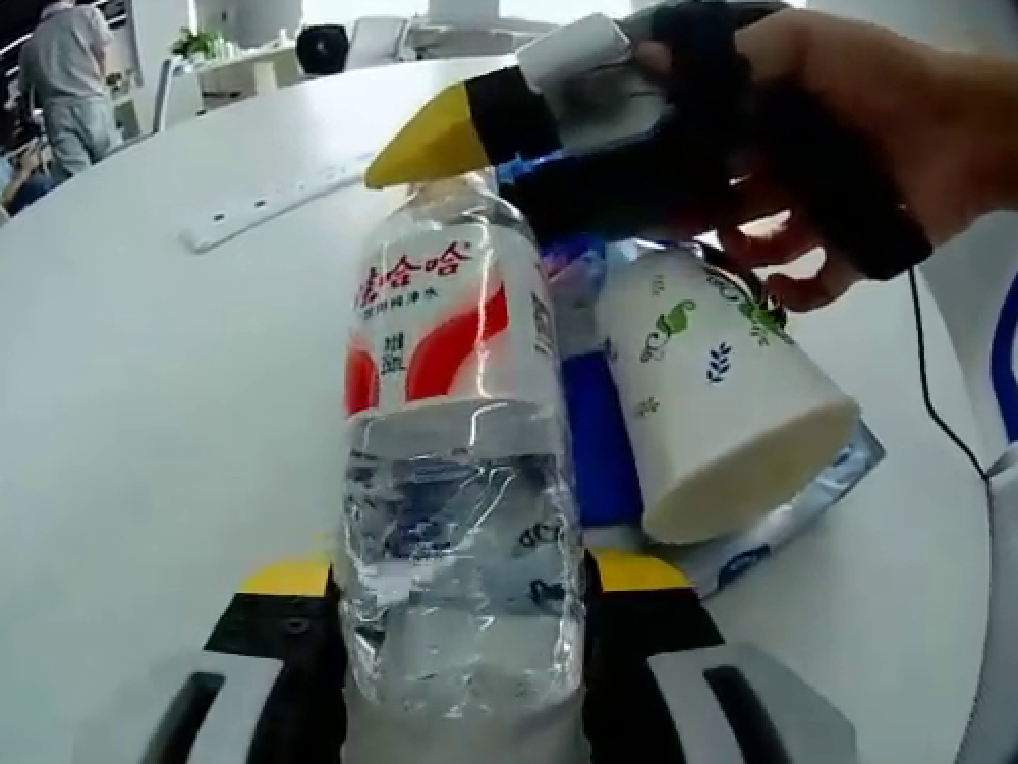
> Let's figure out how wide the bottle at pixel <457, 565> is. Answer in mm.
I'd estimate 50 millimeters.
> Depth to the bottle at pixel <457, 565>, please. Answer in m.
The depth is 0.080 meters.
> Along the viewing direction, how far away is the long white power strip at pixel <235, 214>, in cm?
I'd say 27.9 centimeters.
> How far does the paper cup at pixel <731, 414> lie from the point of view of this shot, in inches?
3.1 inches or so.
